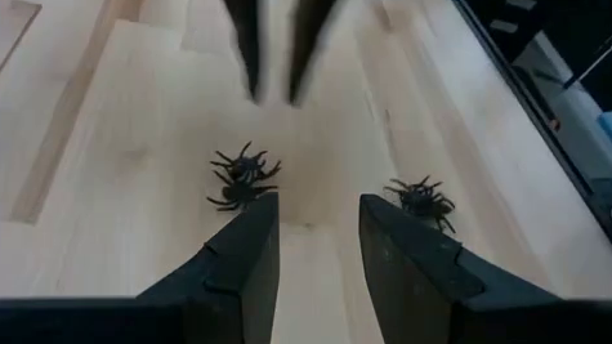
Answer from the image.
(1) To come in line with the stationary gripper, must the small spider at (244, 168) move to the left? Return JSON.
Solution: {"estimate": false}
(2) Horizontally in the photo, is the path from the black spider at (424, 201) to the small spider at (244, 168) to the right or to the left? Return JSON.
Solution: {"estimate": "left"}
